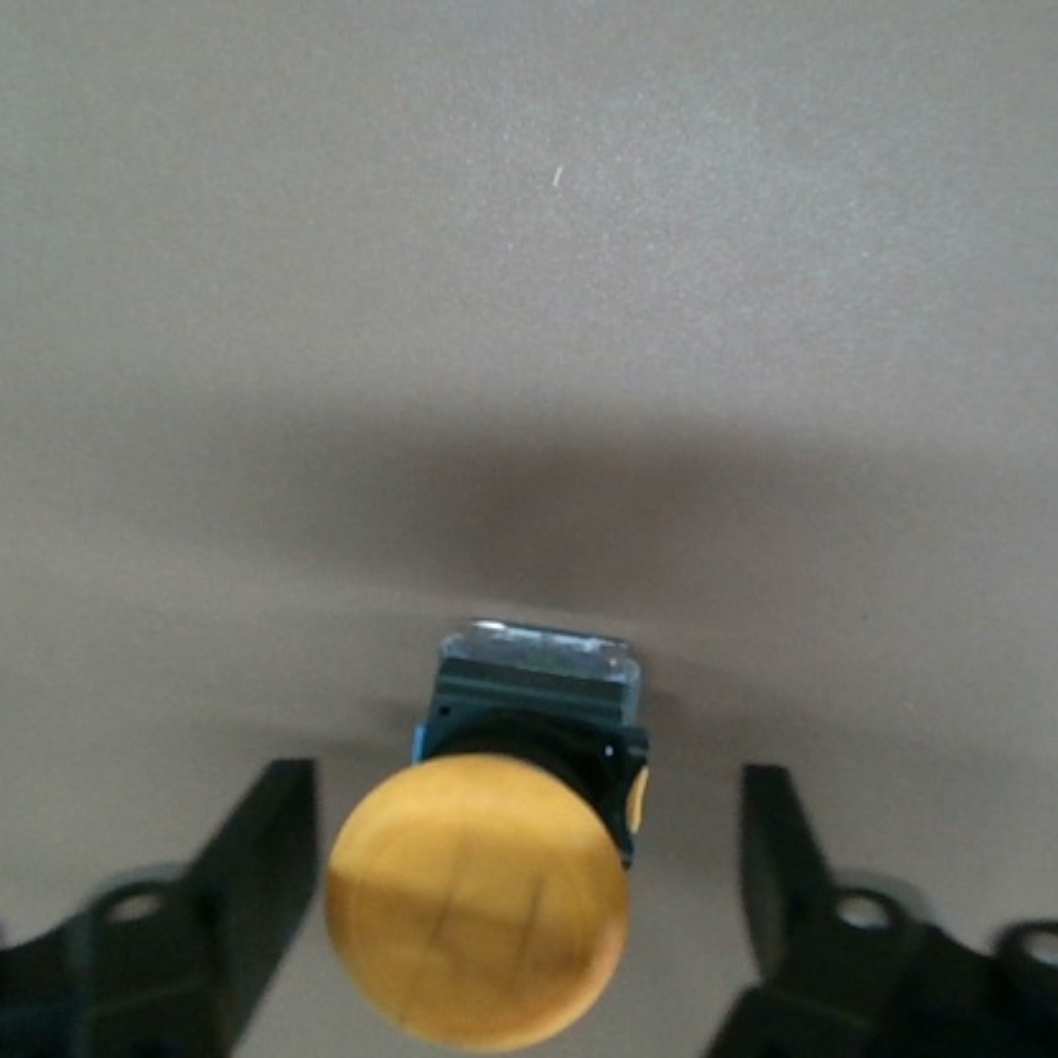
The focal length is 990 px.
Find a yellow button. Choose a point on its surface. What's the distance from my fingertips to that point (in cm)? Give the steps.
Where the fingertips would meet: at (536, 809), depth ≈ 16.4 cm
Yellow button: at (479, 886), depth ≈ 12.3 cm
Ahead = object depth − fingertip depth = 12.3 − 16.4 = -4.1 cm
Right of the fingertips ≈ -0.5 cm
Down from the fingertips ≈ -0.5 cm
Distance = √(ahead² + right² + down²) = √((-4.1)² + (-0.5)² + (-0.5)²) = 4.2 cm
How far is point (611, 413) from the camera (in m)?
0.19
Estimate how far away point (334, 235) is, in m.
0.19
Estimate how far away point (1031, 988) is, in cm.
9.8
